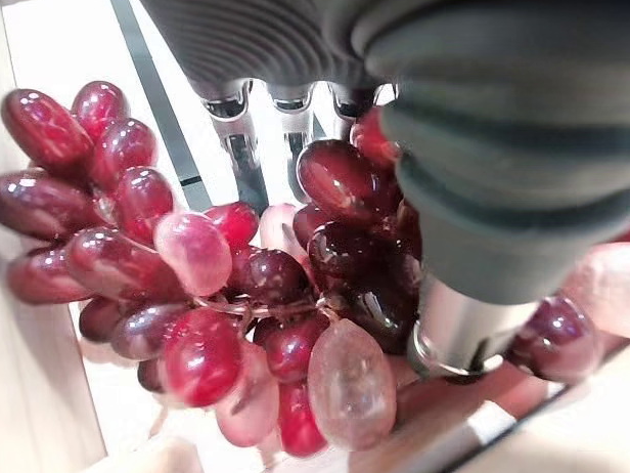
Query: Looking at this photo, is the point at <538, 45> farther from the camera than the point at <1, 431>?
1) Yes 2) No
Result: 2)
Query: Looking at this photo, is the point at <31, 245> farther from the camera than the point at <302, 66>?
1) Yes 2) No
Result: 1)
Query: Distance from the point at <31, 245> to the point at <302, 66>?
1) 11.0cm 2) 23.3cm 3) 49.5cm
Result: 1)
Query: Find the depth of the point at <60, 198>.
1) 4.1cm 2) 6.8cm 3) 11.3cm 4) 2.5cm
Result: 3)
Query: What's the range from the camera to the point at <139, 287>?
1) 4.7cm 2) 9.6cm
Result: 2)
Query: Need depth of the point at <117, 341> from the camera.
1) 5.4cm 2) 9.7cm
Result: 2)
